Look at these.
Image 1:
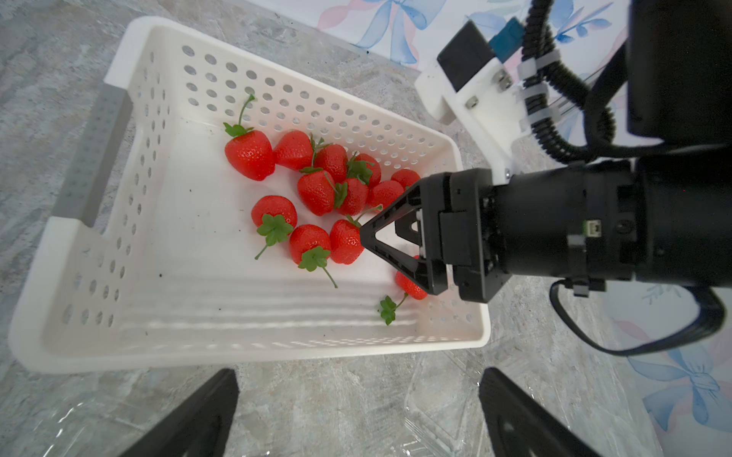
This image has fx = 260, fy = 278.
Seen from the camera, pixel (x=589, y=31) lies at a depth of 47.8 centimetres.
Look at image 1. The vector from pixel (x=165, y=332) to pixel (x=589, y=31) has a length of 77.0 centimetres.
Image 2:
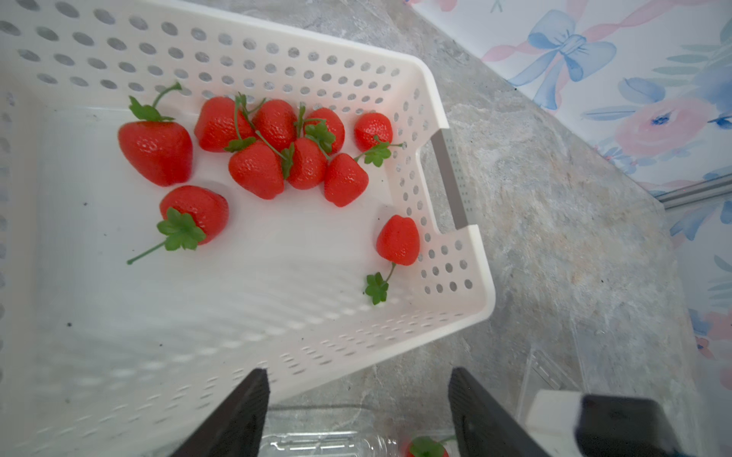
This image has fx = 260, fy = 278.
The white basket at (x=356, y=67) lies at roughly 21.0 centimetres from the camera.
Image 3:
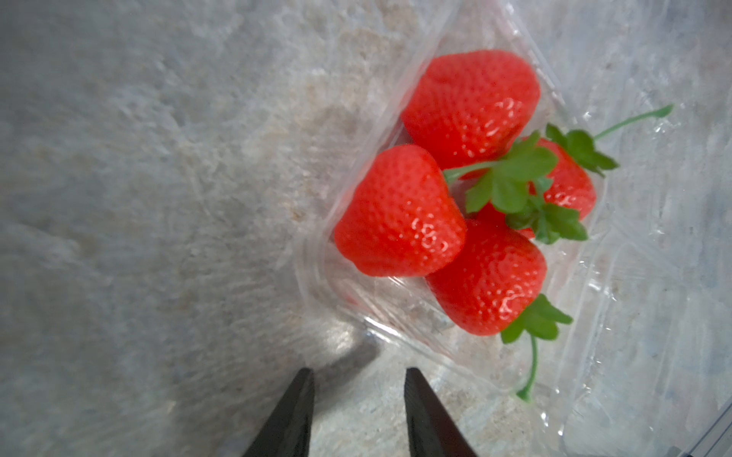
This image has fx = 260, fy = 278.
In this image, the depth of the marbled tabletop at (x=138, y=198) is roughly 7.3 centimetres.
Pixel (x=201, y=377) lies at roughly 8.4 centimetres from the camera.
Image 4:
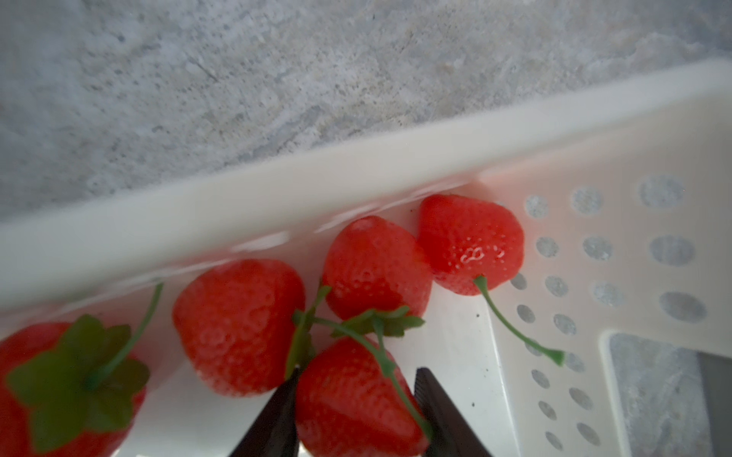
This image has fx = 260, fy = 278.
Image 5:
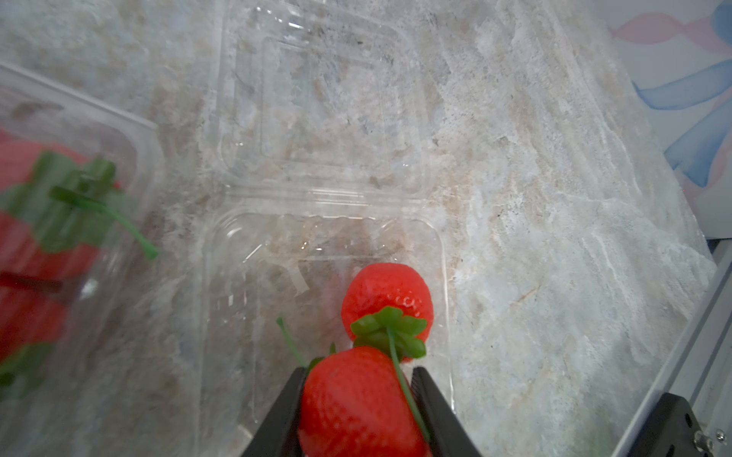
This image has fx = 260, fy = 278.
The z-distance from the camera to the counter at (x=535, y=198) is 19.1 centimetres.
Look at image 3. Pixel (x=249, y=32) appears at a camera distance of 8.0 centimetres.
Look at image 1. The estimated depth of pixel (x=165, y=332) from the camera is 19.0 centimetres.
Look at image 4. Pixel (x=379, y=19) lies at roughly 11.8 centimetres from the camera.
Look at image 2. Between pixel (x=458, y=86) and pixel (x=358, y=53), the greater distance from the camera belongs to pixel (x=458, y=86).
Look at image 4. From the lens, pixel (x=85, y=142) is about 8.7 centimetres away.
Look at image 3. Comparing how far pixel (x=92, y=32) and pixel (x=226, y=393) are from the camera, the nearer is pixel (x=92, y=32).
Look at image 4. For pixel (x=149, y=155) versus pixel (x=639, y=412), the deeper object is pixel (x=639, y=412).
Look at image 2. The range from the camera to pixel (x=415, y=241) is 23.0 centimetres.
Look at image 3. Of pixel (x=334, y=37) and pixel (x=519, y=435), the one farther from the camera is pixel (x=519, y=435).
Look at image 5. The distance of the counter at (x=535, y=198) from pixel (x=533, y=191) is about 0.5 centimetres.
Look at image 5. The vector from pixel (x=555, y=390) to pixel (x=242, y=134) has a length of 24.6 centimetres.
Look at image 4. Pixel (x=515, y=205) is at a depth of 9.9 centimetres.
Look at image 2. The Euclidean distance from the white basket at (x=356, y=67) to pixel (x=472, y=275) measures 18.2 centimetres.
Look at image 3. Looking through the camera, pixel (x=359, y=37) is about 9.3 centimetres away.
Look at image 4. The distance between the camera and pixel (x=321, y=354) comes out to 8.5 centimetres.
